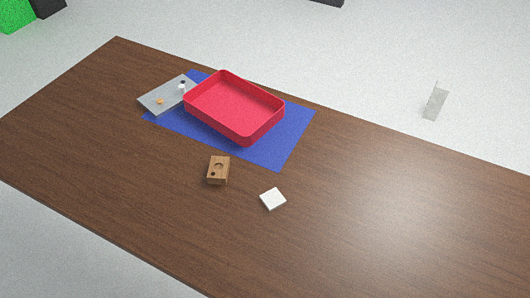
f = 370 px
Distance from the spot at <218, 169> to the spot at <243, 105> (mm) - 282 mm
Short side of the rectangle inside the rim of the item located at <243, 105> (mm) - 190 mm
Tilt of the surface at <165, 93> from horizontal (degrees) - 1 degree
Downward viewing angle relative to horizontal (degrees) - 49 degrees
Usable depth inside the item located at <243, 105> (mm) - 44 mm
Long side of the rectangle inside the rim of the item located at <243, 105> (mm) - 275 mm
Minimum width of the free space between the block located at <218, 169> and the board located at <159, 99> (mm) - 256 mm
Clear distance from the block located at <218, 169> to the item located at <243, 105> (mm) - 69 mm
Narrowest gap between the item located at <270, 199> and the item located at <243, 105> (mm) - 167 mm
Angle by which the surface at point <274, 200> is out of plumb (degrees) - 89 degrees
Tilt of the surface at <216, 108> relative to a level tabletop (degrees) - 0 degrees
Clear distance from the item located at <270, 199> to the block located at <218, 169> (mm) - 99 mm
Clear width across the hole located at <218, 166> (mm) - 26 mm
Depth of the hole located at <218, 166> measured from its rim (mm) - 8 mm
